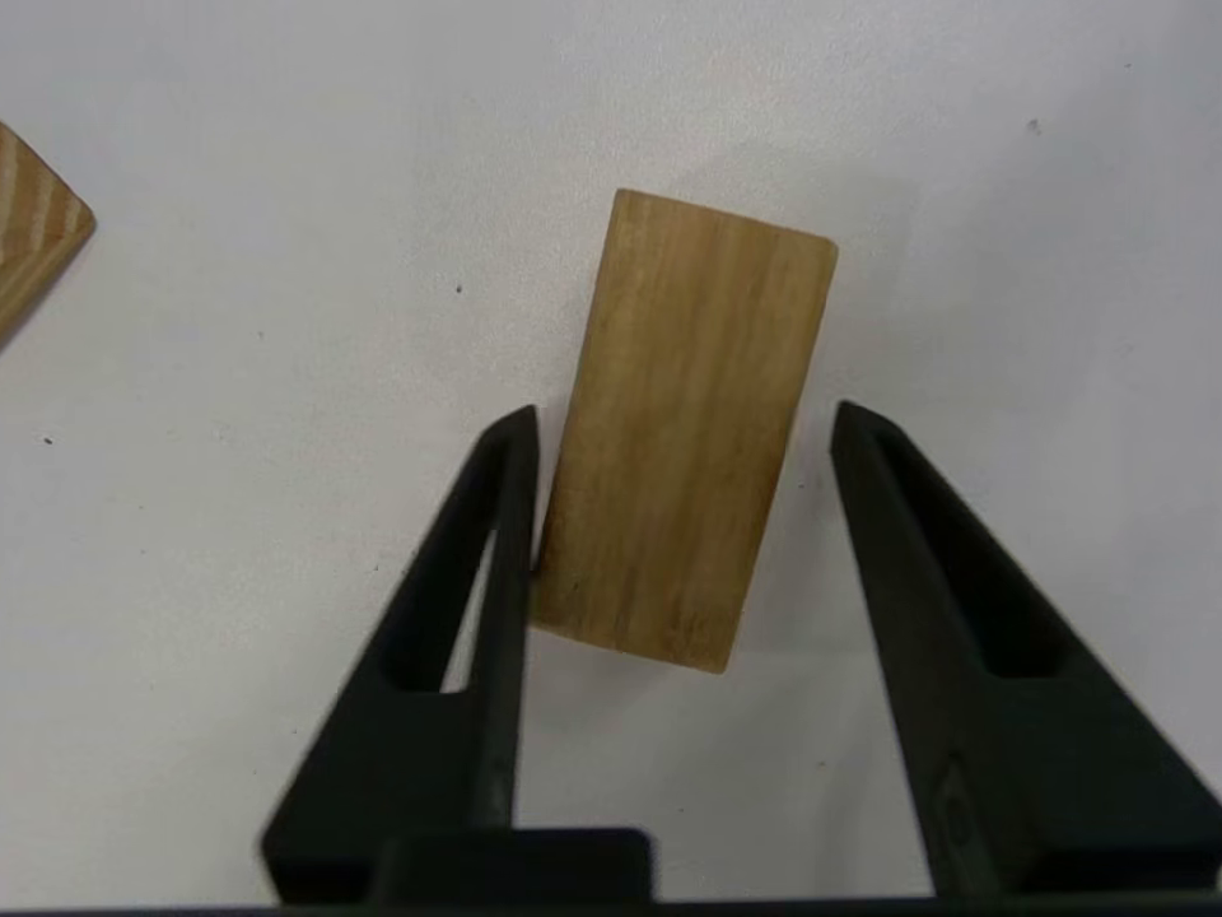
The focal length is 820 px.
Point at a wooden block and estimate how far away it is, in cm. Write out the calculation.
Position in the image: (716, 278)
Edge pixels: (621, 648), (729, 214)
Size in pixels = √((729 - 621)² + (648 - 214)²) = 447 px
Real size ≈ 5.8 cm
Depth = focal length · real size / size in pixels = 820 · 5.8 / 447 = 10.6 cm
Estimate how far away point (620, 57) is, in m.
0.13
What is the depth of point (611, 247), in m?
0.10
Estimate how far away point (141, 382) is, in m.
0.14
